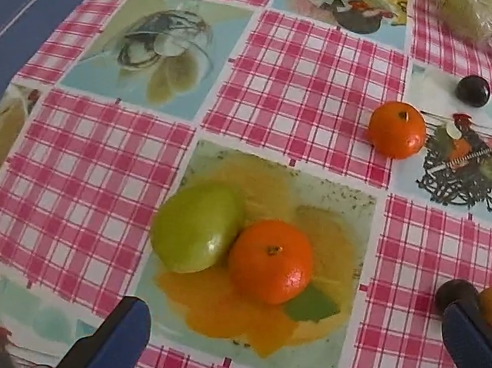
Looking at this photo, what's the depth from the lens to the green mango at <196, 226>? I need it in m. 0.16 meters
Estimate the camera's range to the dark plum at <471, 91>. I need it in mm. 239 millimeters
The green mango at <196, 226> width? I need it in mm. 50 millimeters
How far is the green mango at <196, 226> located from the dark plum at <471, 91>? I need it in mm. 221 millimeters
